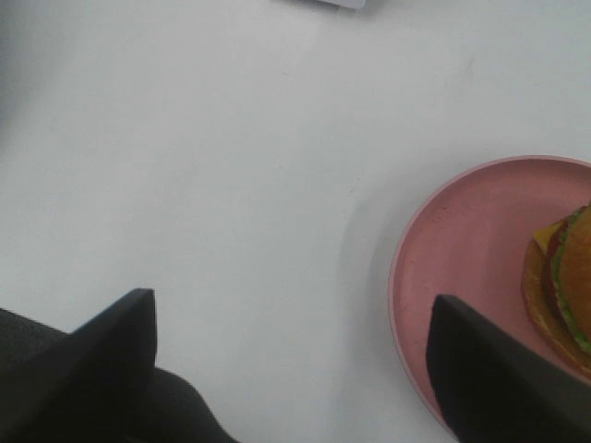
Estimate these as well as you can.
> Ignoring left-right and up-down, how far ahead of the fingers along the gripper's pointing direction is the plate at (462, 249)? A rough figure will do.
~177 mm.
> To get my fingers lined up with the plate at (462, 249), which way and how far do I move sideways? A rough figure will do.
Right: 108 mm.
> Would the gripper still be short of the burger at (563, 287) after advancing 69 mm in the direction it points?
Yes.
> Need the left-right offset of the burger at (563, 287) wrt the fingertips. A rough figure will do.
Right: 139 mm.
